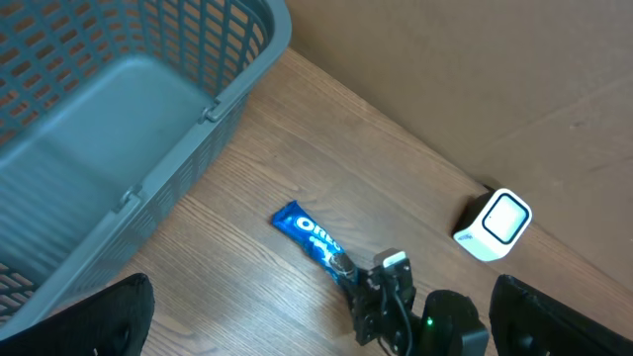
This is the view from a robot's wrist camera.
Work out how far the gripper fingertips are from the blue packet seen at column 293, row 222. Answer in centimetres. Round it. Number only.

44

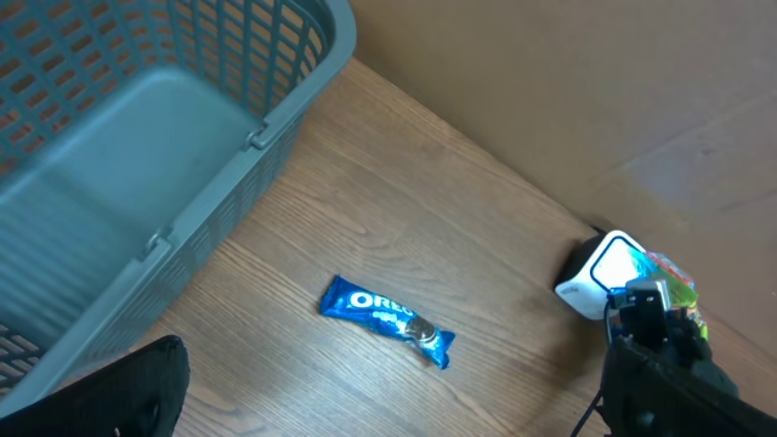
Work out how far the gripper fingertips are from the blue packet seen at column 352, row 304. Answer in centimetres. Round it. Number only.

43

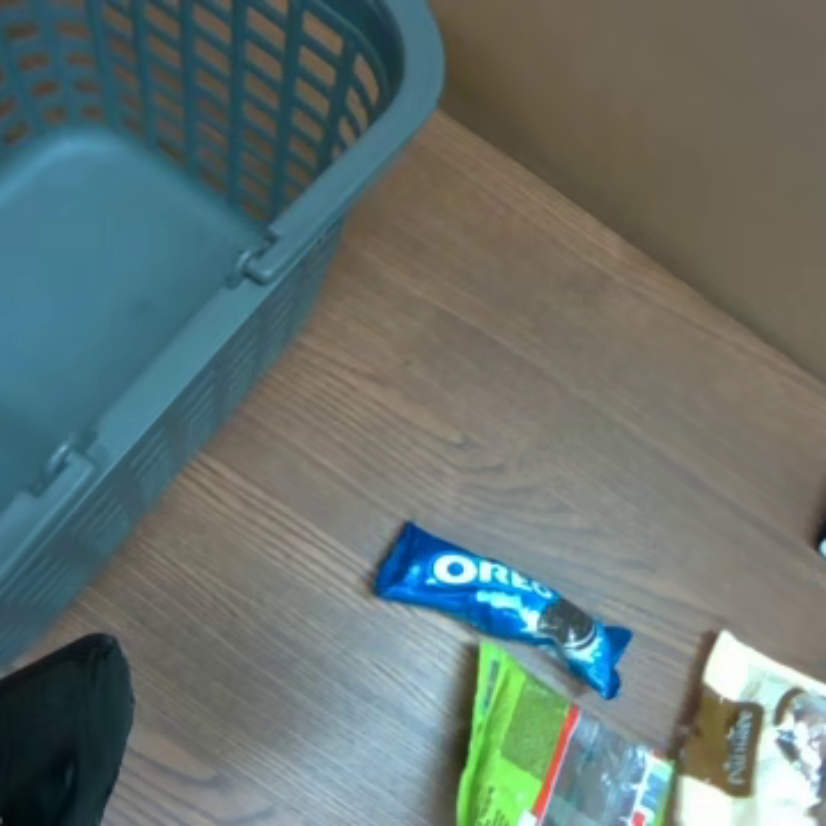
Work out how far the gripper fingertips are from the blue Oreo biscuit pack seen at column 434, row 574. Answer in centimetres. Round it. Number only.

43

